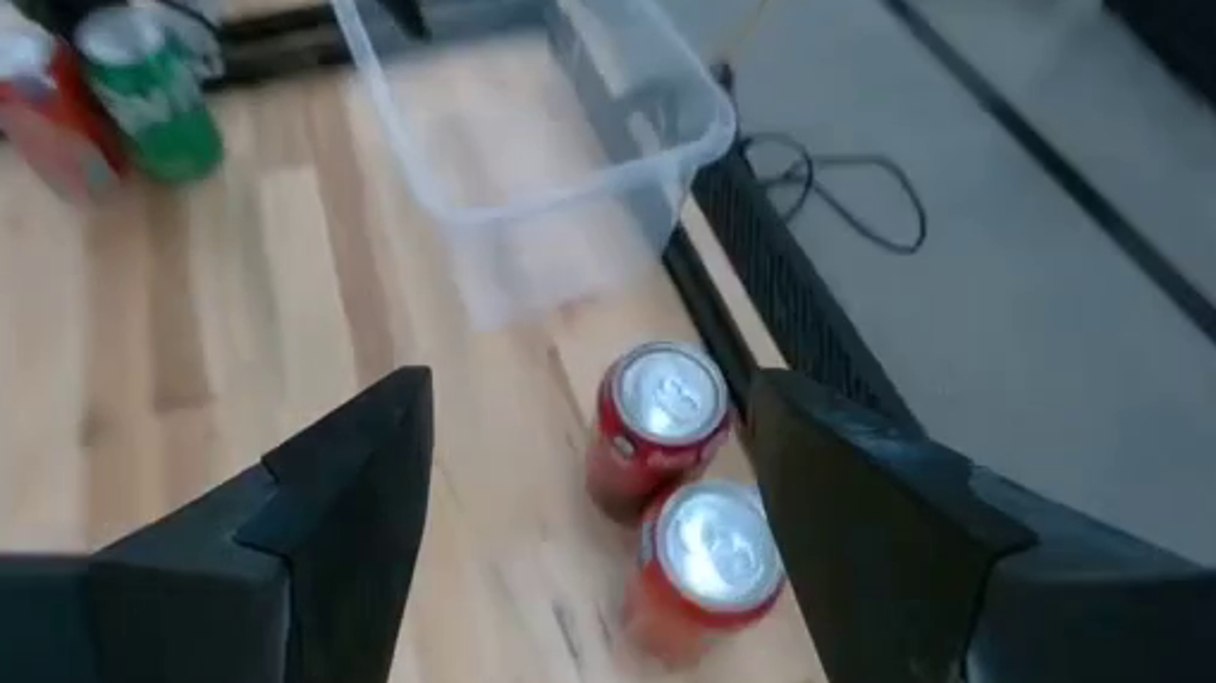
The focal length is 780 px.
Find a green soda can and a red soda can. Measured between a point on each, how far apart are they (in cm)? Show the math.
Green soda can: at (144, 84), depth ≈ 51.4 cm
Red soda can: at (34, 96), depth ≈ 50.4 cm
Offset in the image plane ≈ 6.9 cm
Depth offset = 51.4 - 50.4 = 1.0 cm
Straight-line distance = √(offset in the image plane² + depth offset²) = √(6.9² + 1.0²) = 7.0 cm
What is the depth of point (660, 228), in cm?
48.9
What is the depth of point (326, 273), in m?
0.557
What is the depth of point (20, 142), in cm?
53.4
